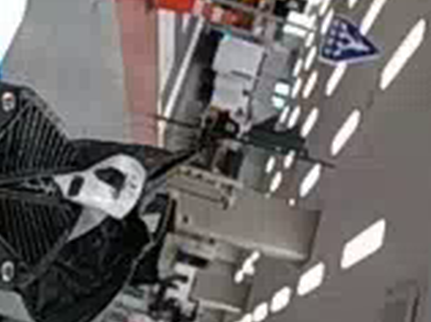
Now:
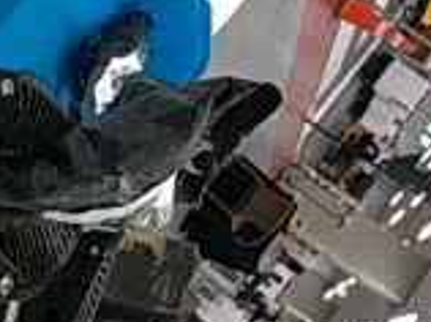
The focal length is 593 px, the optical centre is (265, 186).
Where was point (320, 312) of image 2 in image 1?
[237, 296]
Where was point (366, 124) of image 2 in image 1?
[218, 104]
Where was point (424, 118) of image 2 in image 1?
[269, 82]
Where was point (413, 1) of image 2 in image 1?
out of view
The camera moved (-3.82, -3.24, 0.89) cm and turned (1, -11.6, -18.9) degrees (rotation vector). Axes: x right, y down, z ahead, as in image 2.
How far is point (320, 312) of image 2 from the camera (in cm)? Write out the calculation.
In image 1: (237, 296)
Lens distortion: small
With the camera's turn undone = (237, 296) rotated by (-1, 11.6, 18.9) degrees = (319, 312)
Disparity in x = 319 - 320 = -1 px, too small to triangulate
Depth ~ 893.3 cm
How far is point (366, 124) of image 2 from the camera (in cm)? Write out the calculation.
In image 1: (218, 104)
Lens distortion: small
With the camera's turn undone = (218, 104) rotated by (-1, 11.6, 18.9) degrees = (364, 123)
Disparity in x = 364 - 366 = -2 px, too small to triangulate
Depth ~ 950.5 cm
